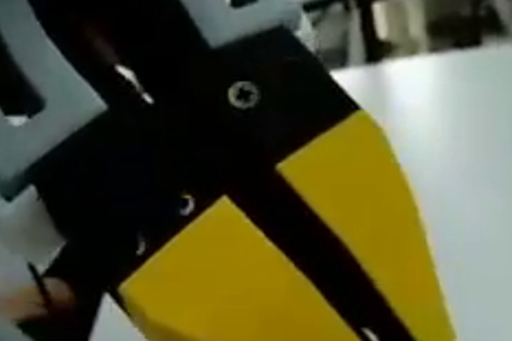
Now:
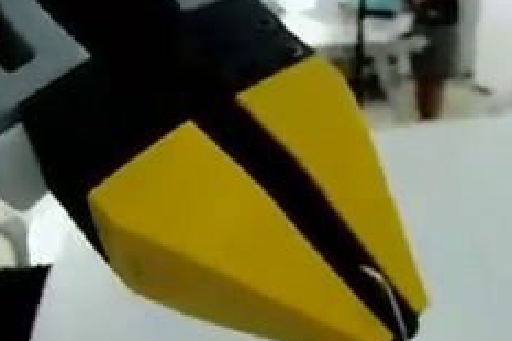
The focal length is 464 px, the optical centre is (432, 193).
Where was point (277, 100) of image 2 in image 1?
moved
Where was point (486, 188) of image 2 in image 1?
out of view
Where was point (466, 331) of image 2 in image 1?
out of view
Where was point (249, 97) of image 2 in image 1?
moved
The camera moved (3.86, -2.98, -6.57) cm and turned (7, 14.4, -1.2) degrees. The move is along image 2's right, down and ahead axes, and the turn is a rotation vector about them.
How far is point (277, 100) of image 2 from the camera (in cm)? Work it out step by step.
In image 1: it moved, so can't triangulate
Depth by eye ~ 7.7 cm
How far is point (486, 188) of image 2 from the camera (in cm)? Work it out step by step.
In image 1: out of view, so can't triangulate
Depth by eye ~ 59.2 cm
